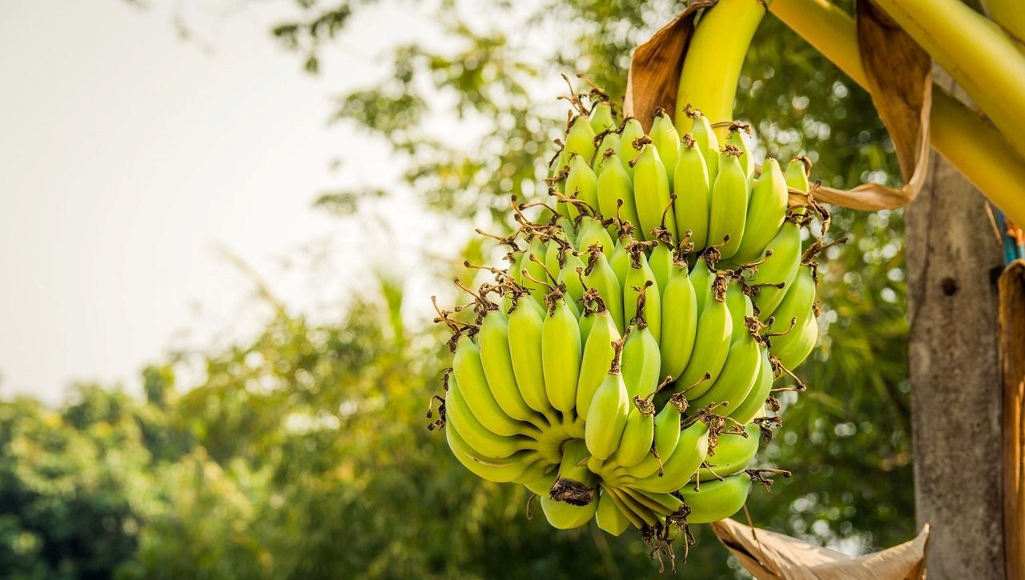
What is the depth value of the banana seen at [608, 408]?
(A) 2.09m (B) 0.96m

(B) 0.96m

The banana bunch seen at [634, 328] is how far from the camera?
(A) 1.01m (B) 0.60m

(A) 1.01m

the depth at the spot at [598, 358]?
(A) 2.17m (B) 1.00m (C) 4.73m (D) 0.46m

(B) 1.00m

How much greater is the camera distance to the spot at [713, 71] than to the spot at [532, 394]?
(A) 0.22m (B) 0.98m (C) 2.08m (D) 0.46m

(A) 0.22m

